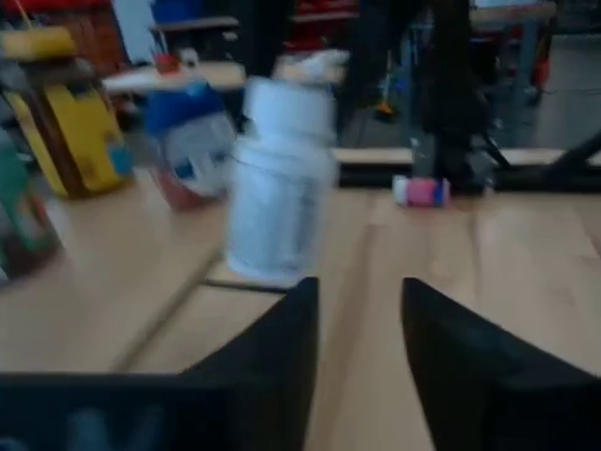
Prompt: What size is the white cap located at (292, 107) along its longest edge (cm)? Roughly is fine. Number only.
Response: 4

Prompt: Give me the width of the white cap located at (292, 107), please. (in cm) Roughly is fine. Number only.
Response: 2

